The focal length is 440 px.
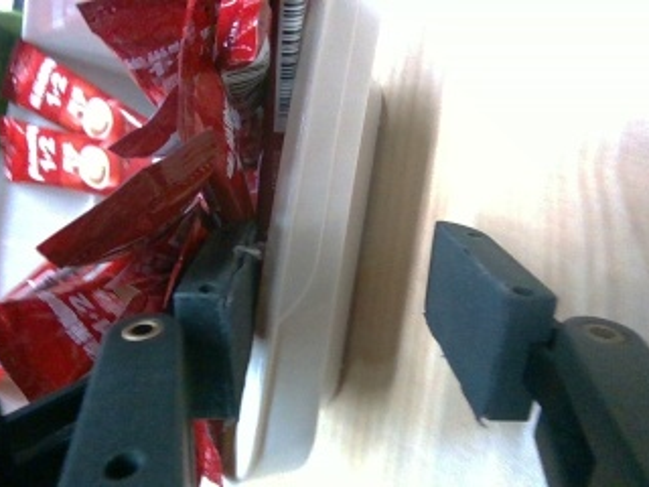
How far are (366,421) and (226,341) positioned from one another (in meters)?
0.091

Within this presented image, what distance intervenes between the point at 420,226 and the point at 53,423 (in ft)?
0.359

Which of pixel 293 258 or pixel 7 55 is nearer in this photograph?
pixel 293 258

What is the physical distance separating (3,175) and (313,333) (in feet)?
0.554

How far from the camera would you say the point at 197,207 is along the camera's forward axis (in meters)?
0.095

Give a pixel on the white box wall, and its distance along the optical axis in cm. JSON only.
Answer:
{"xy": [321, 183], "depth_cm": 9.2}

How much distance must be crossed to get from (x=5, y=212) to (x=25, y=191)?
1.2 centimetres

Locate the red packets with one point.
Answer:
[126, 203]

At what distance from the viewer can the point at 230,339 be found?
72 millimetres

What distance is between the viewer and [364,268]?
0.522 feet

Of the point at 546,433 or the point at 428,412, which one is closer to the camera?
the point at 546,433

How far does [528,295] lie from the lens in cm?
6.9

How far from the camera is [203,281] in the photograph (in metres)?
0.074

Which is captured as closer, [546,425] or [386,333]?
[546,425]

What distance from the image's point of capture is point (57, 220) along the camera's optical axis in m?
0.190

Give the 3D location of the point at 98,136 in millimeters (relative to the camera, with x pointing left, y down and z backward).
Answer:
(90, -42, -170)

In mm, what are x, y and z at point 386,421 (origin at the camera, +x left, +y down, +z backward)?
(-19, 56, -139)

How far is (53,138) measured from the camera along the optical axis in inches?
6.57

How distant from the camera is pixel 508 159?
0.118 m
